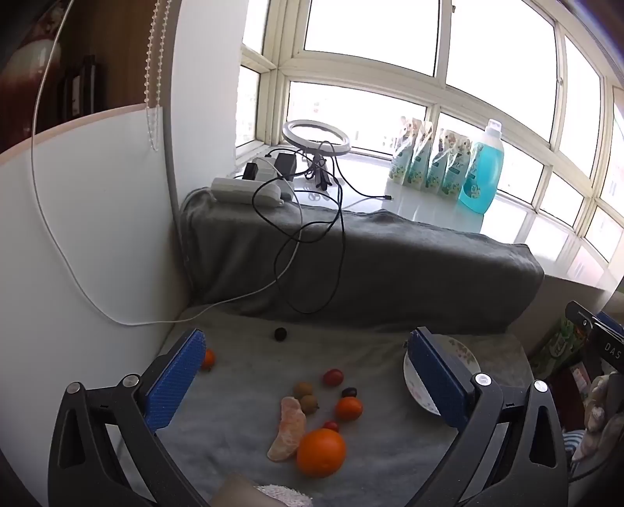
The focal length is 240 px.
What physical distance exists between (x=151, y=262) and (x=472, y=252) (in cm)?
59.3

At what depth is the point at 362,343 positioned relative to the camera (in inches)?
17.56

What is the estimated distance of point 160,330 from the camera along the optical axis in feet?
1.23

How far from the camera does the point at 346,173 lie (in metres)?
0.72

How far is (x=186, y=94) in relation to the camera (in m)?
0.32

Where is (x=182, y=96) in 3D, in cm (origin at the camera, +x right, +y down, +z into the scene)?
(-22.3, -28.8, 31.2)

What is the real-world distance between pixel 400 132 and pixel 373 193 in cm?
28.9

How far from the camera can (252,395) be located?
34.1 centimetres

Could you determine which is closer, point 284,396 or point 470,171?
point 284,396

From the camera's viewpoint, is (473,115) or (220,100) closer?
(220,100)

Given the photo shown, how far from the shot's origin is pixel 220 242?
42.0cm

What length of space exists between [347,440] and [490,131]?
888 mm

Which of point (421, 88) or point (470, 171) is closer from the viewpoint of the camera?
point (470, 171)

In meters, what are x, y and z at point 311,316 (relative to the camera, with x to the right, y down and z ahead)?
(0.007, 0.124, 0.501)

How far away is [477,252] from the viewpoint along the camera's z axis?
0.40 meters

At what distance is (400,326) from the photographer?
1.608 feet

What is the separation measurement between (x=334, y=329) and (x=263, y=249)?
0.22m
